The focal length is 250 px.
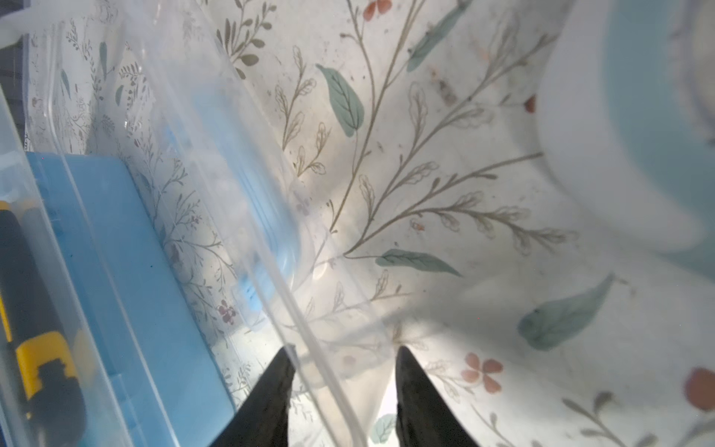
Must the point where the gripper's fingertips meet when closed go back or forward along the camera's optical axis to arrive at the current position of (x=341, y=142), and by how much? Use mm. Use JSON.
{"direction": "forward", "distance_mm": 20}

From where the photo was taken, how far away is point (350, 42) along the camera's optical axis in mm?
104

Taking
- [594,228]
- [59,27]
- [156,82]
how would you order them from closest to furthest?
[594,228] < [156,82] < [59,27]

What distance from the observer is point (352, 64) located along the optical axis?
0.10 meters

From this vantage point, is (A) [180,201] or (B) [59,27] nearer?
(A) [180,201]

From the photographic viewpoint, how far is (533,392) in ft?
0.29

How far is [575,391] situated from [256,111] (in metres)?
0.17

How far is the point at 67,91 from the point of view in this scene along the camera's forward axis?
296 mm

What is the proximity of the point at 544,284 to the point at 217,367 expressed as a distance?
0.22 metres

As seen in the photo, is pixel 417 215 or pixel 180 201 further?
pixel 180 201

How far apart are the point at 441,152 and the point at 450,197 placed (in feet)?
0.05

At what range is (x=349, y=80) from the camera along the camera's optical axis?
107mm

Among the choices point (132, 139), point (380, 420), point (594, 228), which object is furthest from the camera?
point (132, 139)

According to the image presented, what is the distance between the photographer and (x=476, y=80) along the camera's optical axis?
8.3 centimetres

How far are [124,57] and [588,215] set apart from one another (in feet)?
1.04

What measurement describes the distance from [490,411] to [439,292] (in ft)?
0.15

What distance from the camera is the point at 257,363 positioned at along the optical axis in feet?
0.57

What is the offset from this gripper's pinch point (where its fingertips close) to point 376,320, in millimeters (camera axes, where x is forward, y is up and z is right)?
(23, 6, 16)

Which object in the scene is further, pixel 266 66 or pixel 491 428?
pixel 266 66

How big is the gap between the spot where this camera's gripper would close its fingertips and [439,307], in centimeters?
4.3

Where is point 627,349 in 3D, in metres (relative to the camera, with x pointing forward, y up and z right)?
(0.073, -0.036, 0.083)

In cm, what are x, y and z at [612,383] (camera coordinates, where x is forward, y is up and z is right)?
(7.6, -4.7, 8.2)

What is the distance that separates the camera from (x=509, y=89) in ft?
0.26

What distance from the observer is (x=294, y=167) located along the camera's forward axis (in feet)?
0.43

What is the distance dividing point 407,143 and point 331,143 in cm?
3.6

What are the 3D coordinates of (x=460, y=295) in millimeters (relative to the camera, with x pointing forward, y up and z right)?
(96, -28, 45)

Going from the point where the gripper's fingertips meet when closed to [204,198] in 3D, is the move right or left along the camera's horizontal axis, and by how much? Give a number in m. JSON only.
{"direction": "left", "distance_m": 0.096}
